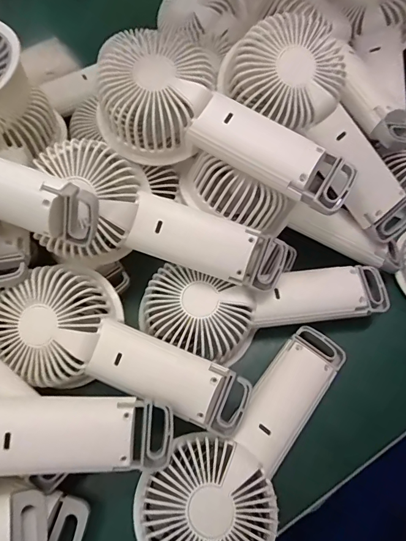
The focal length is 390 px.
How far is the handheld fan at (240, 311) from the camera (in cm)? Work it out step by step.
Endpoints: (139, 305), (389, 308)
Physical size ≈ 18.3 cm
Size in the image = √((389 - 139)² + (308 - 305)²) = 250 px
Distance = focal length · physical size / size in the image = 390 · 18.3 / 250 = 28.5 cm
